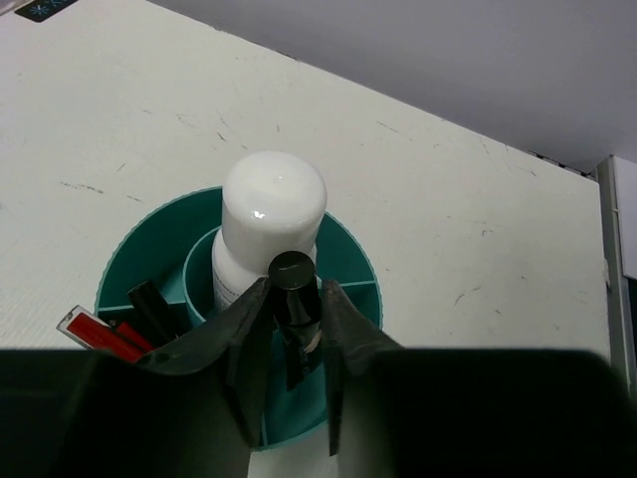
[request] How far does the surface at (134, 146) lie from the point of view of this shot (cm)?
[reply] 36.4 centimeters.
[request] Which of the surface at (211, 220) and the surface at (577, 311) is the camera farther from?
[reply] The surface at (577, 311).
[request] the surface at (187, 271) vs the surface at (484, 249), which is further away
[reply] The surface at (484, 249).
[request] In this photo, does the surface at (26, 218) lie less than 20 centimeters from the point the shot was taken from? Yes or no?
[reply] No.
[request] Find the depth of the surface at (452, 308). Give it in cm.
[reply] 33.4 centimeters.
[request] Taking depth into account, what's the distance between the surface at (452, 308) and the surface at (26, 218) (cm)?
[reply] 35.6 centimeters.
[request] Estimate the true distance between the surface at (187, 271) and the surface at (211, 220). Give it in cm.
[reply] 8.2 centimeters.
